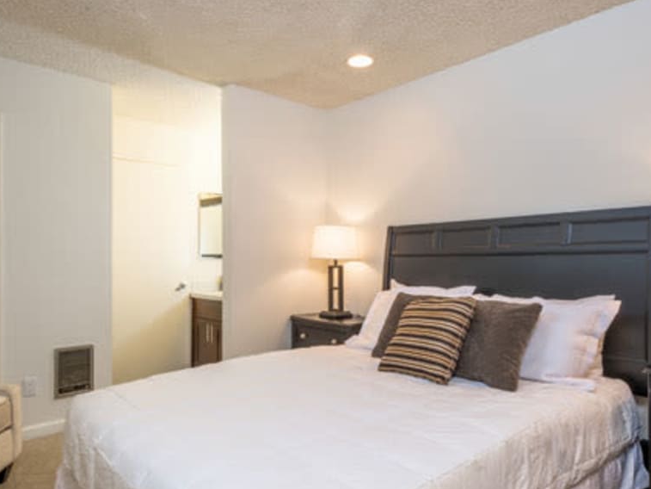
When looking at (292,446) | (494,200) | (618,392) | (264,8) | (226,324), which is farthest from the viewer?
(226,324)

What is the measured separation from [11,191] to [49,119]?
56 cm

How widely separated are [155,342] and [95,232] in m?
1.59

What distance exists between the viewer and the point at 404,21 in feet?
8.62

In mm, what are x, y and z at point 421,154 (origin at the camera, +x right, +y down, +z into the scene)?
(685, -635, 3452)

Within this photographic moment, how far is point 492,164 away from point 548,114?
0.42 m

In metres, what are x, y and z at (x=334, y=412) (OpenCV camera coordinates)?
(0.03, 0.59, 1.68)

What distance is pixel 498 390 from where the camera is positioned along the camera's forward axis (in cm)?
201

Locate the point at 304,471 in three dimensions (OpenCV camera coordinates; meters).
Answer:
(-0.05, 0.58, 1.21)

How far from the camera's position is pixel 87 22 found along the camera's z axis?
2.68m

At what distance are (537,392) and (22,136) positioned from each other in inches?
134

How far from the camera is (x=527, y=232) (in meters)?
2.80

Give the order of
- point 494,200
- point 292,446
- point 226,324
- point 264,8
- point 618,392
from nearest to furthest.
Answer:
point 292,446 < point 618,392 < point 264,8 < point 494,200 < point 226,324

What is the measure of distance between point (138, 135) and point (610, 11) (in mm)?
3878

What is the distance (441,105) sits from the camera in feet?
10.9

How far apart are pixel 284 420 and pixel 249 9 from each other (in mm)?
2019

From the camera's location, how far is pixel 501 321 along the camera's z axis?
2.19 m

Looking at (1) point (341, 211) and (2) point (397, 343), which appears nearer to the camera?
(2) point (397, 343)

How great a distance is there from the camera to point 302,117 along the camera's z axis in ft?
13.3

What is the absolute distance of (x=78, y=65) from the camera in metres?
3.29

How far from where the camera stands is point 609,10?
255cm

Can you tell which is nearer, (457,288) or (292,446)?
(292,446)

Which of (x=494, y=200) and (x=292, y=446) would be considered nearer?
(x=292, y=446)
